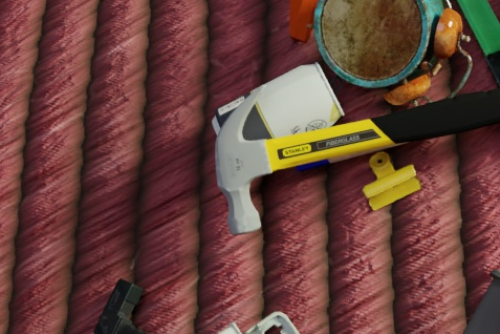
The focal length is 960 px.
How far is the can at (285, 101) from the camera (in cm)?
91.6
